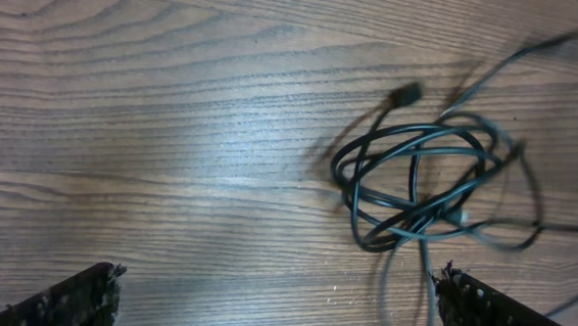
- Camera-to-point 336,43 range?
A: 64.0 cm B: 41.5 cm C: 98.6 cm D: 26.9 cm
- D
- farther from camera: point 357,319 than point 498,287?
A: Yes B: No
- B
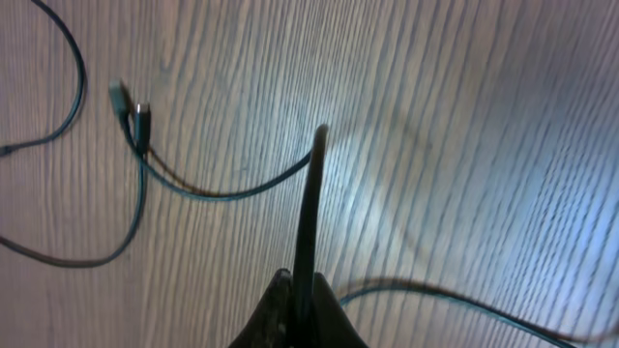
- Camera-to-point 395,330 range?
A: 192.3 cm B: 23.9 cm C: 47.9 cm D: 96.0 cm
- B
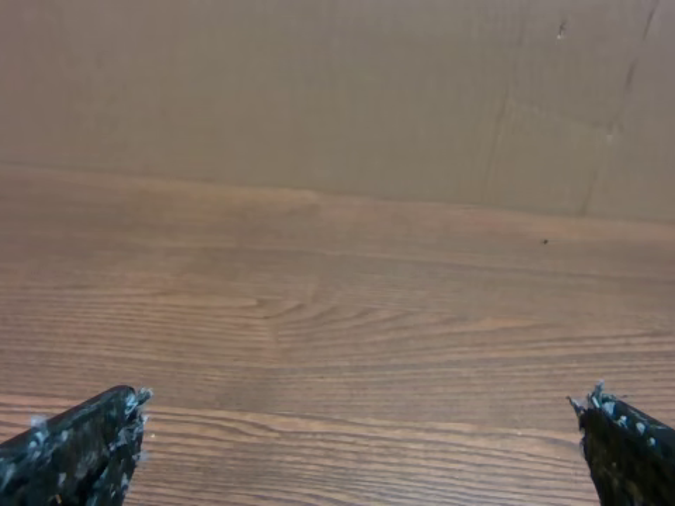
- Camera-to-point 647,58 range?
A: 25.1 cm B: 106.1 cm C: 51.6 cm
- C
